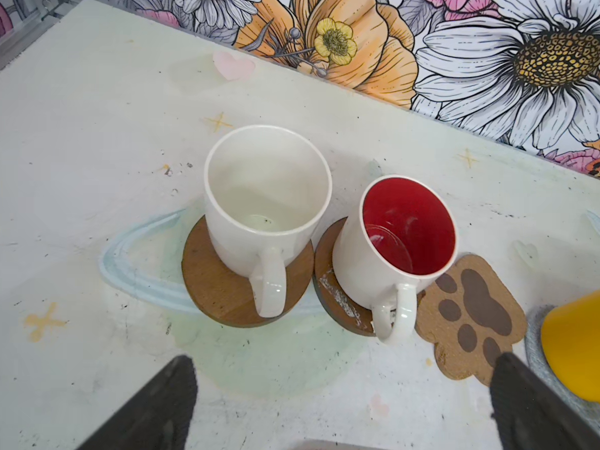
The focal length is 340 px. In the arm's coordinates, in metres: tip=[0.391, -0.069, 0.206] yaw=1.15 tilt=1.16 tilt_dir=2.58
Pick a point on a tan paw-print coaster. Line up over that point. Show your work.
Tan paw-print coaster: at (471, 310)
Where the gripper would land: (258, 438)
Offset right in the image ≈ 0.194 m
Offset up in the image ≈ 0.099 m
Image right, in the arm's axes = (cos(yaw), sin(yaw)) = (cos(1.15), sin(1.15)) = (0.408, 0.913)
Image up, in the arm's axes = (-sin(yaw), cos(yaw)) = (-0.913, 0.408)
Move = offset right × image right + offset up × image up = 0.194 × (0.408, 0.913) + 0.099 × (-0.913, 0.408) = (-0.011, 0.218) m
Target = tip + move = (0.391, -0.069) + (-0.011, 0.218) = (0.380, 0.149) m
Distance to move = √((-0.011)² + 0.218²) = 0.218 m
Lined up before moving (within 0.02 m)? 0.218 ≥ 0.02, so no
